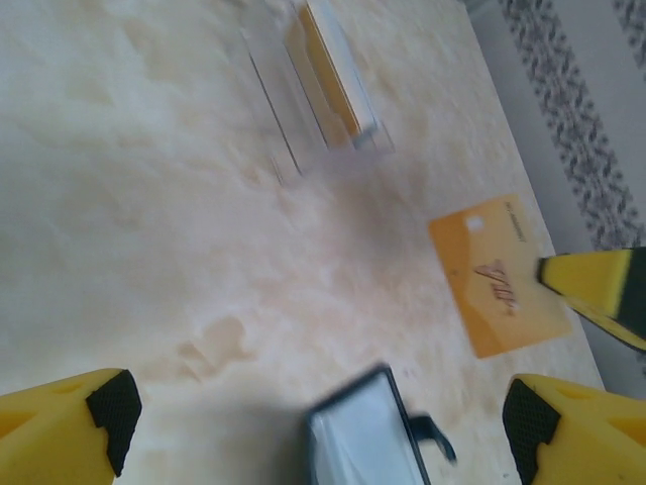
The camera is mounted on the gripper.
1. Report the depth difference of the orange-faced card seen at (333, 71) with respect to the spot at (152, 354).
Roughly 5.0cm.
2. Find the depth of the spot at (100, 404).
Roughly 8.0cm.
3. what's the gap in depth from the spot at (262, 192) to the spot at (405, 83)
Roughly 18.1cm.
